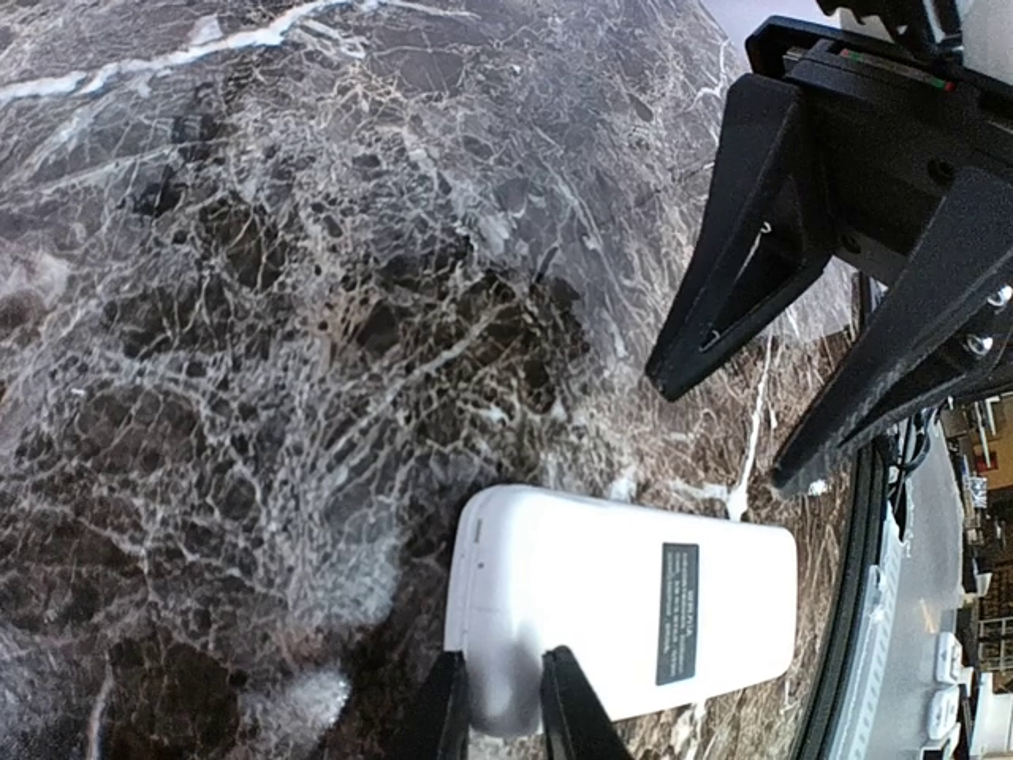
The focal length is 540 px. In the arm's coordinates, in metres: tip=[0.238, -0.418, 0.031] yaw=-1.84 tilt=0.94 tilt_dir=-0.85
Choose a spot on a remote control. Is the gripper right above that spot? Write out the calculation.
Remote control: pixel (570, 594)
Going straight down, the gripper lands at: (506, 669)
Offset right in the picture ≈ 0.016 m
Offset up in the picture ≈ 0.014 m
Picture right, in the arm's axes = (cos(yaw), sin(yaw)) = (cos(-1.84), sin(-1.84)) = (-0.266, -0.964)
Picture up, in the arm's axes = (-sin(yaw), cos(yaw)) = (0.964, -0.266)
Move = offset right × picture right + offset up × picture up = 0.016 × (-0.266, -0.964) + 0.014 × (0.964, -0.266) = (0.009, -0.019) m
Target = tip + move = (0.238, -0.418) + (0.009, -0.019) = (0.247, -0.437) m
Distance to move = √(0.009² + (-0.019)²) = 0.021 m
Lined up (within 0.02 m)? 0.021 ≥ 0.02, so no
